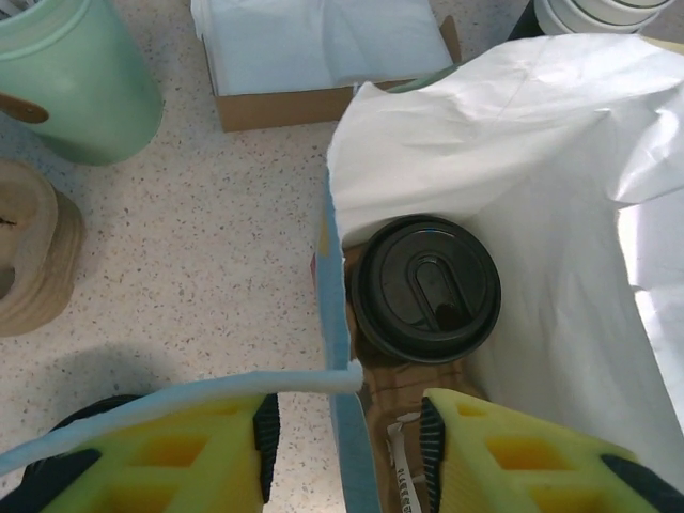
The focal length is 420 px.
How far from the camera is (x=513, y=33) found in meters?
0.366

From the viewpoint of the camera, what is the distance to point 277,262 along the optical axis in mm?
353

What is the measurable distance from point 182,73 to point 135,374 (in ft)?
0.871

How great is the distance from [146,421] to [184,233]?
0.982 feet

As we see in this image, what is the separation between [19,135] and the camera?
34.7 cm

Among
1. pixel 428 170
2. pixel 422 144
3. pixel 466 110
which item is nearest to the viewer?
pixel 466 110

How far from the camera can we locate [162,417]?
71 mm

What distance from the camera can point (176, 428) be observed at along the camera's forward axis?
0.071 m

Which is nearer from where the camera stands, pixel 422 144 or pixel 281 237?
pixel 422 144

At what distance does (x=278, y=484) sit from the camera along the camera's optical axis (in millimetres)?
319

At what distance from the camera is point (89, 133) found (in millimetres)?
306

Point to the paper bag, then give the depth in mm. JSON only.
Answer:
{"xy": [534, 150], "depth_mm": 178}

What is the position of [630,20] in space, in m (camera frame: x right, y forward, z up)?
(0.203, 0.290, 0.165)

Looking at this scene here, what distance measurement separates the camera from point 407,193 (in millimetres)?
213

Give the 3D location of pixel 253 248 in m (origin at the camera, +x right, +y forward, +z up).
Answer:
(-0.075, 0.353, 0.006)

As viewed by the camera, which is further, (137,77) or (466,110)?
(137,77)

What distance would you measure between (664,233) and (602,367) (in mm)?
65

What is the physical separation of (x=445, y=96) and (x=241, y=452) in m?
0.107
